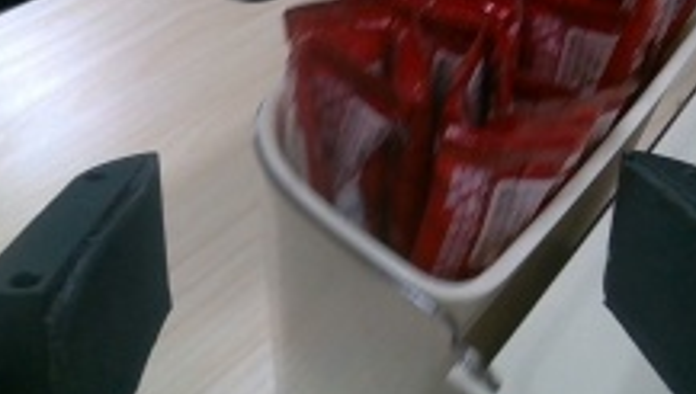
which one is more distant the point at <232, 245> or the point at <184, 366>
=> point at <232, 245>
Of the two, the point at <14, 84> and the point at <1, 209>, which is closest to the camera?
=> point at <1, 209>
Is the separation between the point at <216, 49> and the camera under 39 inches?
=> yep
From where this photo was taken, how far away is the point at <206, 8>? (in inches) Number only.
=> 17.3
distance camera the point at <248, 59>
(in inches) Number only.
=> 15.9
how far away is the point at <184, 366> from the point at <206, 8>
(in inches) Number only.
=> 10.0
what is distance between the point at <248, 59> and the point at <14, 84>
(in inches) Number only.
=> 5.1
